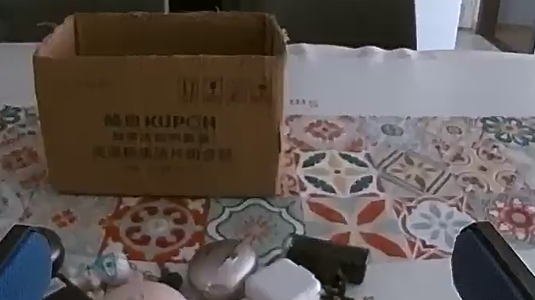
If the patterned cloth located at (398, 187) stays put, which way does the cardboard box located at (152, 105) go to reach it, right or left?
Answer: right
Quick one: the cardboard box located at (152, 105) narrower than 10 cm? Return a boolean.
Answer: false
The patterned cloth located at (398, 187) won't move. To reach it, does the cardboard box located at (152, 105) go up or down in the image?
Answer: down
